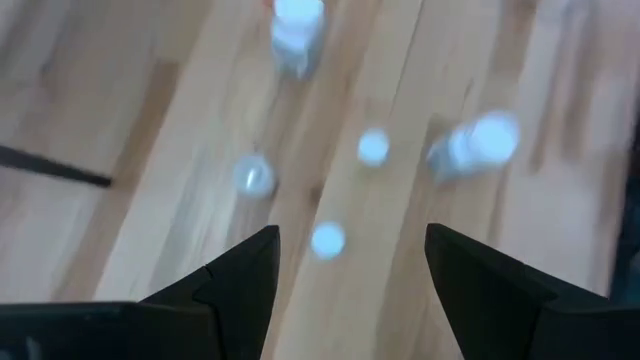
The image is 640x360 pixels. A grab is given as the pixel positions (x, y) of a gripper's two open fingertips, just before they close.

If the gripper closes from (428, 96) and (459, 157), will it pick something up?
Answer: No

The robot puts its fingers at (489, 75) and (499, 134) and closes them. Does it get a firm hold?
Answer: No

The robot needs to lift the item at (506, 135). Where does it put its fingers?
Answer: [[457, 117], [487, 179]]

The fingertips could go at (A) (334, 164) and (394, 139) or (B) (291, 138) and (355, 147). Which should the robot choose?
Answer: A

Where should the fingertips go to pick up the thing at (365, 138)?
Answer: [[348, 137], [383, 172]]

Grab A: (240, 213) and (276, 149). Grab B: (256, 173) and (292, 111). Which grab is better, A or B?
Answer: A

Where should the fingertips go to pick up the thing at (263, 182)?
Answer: [[235, 197], [279, 162]]

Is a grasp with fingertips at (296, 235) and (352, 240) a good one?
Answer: Yes

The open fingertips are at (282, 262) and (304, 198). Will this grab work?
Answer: No

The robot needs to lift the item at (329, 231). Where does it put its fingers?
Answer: [[299, 237], [349, 240]]

